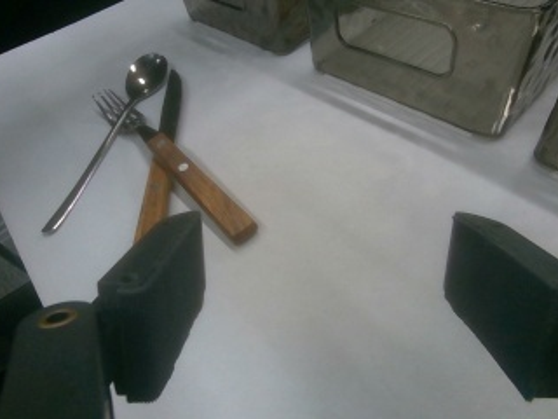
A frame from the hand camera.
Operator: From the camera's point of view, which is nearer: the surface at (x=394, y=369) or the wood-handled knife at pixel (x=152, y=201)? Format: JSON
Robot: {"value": "surface at (x=394, y=369)"}
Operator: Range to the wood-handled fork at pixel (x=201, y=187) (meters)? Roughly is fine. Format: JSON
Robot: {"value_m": 0.22}
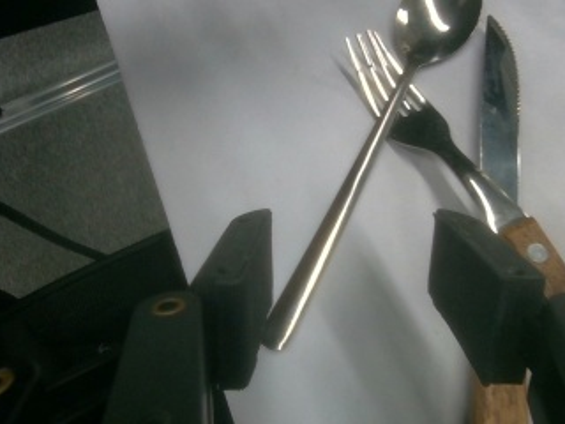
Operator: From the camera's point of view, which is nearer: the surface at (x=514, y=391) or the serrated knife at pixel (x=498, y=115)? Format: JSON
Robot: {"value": "surface at (x=514, y=391)"}
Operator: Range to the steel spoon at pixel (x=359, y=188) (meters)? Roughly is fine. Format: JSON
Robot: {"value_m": 0.15}
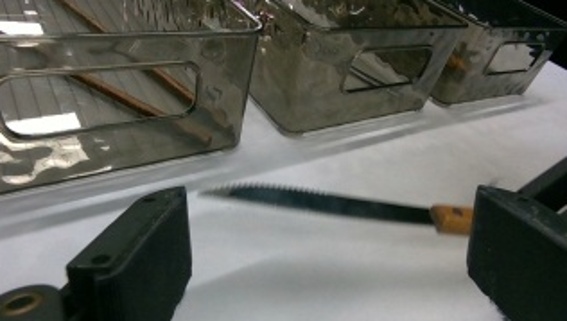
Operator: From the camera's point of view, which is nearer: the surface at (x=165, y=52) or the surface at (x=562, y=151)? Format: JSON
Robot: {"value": "surface at (x=165, y=52)"}
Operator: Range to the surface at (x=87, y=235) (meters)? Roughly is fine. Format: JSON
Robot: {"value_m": 0.18}
